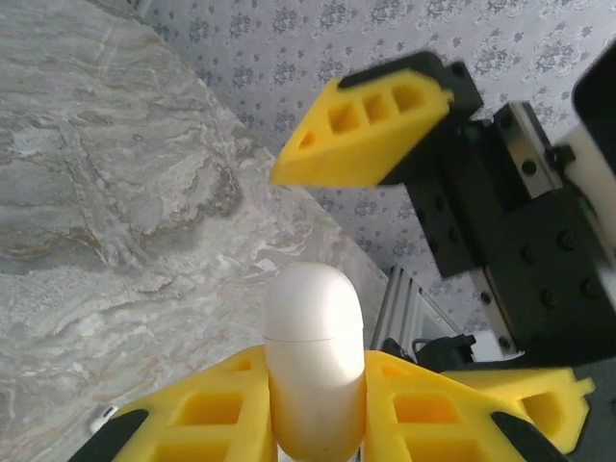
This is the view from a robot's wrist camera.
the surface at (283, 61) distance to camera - 68.4 cm.
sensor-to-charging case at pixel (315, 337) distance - 7.2 cm.
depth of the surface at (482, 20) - 56.9 cm.
